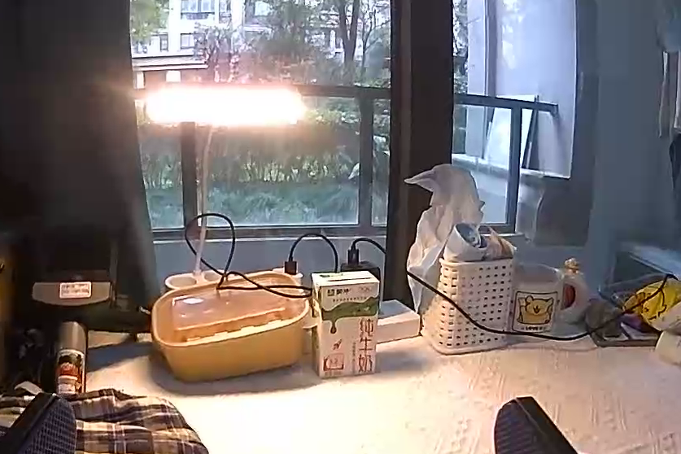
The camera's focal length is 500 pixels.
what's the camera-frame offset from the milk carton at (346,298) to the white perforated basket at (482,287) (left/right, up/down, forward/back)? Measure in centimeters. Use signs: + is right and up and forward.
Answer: 16.4, 0.7, 3.9
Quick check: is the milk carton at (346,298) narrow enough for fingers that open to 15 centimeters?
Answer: Yes
